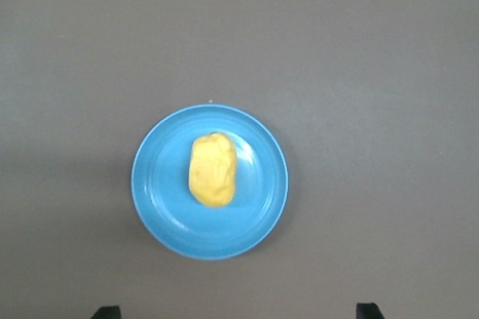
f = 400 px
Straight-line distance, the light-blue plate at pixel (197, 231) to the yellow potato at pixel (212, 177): 9.2 centimetres.
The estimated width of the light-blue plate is 19.6 centimetres.
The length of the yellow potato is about 8.9 centimetres.
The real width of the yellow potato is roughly 5.5 centimetres.
